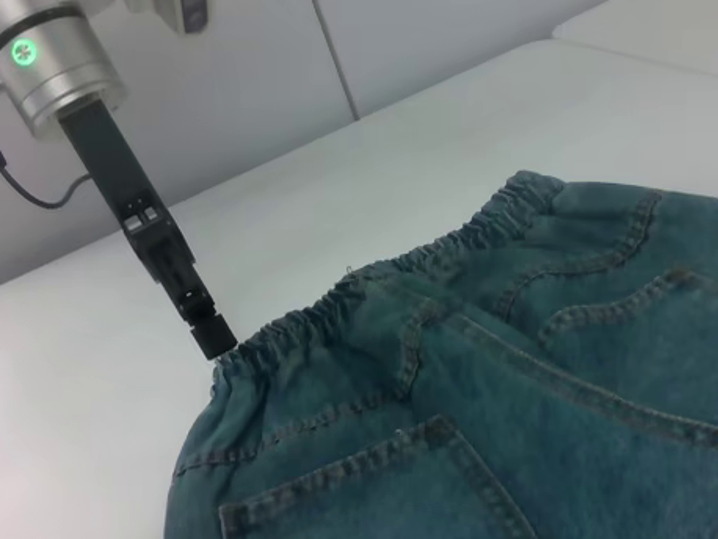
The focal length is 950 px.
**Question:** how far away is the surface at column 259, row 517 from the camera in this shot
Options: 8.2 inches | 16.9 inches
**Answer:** 16.9 inches

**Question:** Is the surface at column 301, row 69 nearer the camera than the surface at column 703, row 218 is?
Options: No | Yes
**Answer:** No

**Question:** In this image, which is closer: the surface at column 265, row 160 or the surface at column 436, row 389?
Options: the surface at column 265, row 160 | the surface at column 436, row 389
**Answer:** the surface at column 436, row 389

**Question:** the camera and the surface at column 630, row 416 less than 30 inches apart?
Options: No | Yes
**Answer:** Yes

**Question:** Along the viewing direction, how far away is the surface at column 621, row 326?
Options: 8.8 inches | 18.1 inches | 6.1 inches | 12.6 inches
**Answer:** 18.1 inches

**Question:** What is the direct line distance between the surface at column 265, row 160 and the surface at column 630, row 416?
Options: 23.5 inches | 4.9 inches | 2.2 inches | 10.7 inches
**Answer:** 23.5 inches

